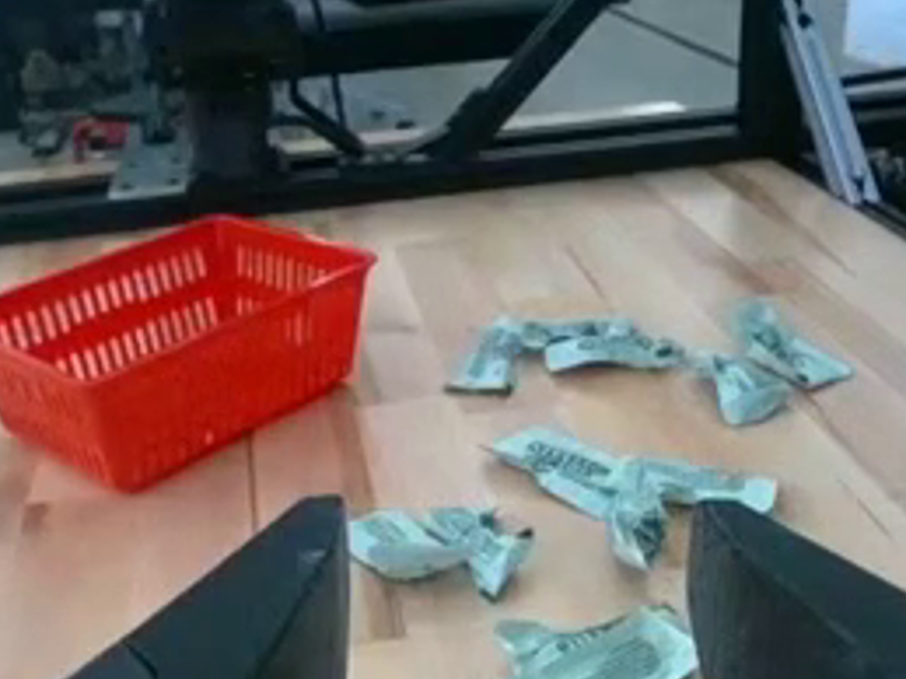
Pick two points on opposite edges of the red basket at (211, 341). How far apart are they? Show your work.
True span ≈ 17.4 cm
Edge pixels: (1, 415), (363, 284)
Span in pixels = sqrt((363 - 1)^2 + (415 - 284)^2) = 385 px
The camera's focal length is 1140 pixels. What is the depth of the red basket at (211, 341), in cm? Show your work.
Depth = focal length * true span / span in pixels = 1140 * 17.4 / 385 = 51.5 cm
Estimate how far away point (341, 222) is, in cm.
72.9
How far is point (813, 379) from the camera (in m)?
0.524
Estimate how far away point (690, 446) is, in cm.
48.6
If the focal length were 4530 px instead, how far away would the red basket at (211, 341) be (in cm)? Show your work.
Depth = focal length * true span / span in pixels = 4530 * 17.4 / 385 = 204.7 cm
